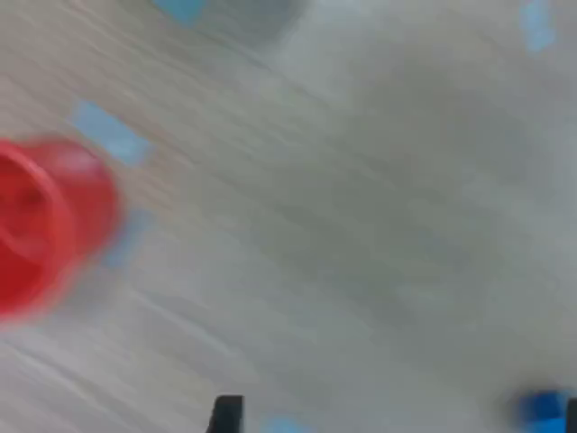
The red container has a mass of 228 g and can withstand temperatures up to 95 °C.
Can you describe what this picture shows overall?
It is a blurry view of a pale, greyish wood-grain surface with several pieces of light blue tape stuck to it. A red, round, cup-like container is at the left edge, and a small blue object is in the bottom right corner. Dark tips, probably parts of a gripper, show along the bottom edge.
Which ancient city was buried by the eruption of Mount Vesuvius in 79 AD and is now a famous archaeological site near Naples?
The city was Pompeii.
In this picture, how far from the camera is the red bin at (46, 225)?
approximately 32.4 centimeters
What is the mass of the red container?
The red container has a mass of 228 g.
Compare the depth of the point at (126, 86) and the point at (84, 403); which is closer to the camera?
the point at (126, 86)
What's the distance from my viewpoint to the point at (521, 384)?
approximately 32.6 centimeters
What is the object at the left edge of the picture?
A red cup-like container
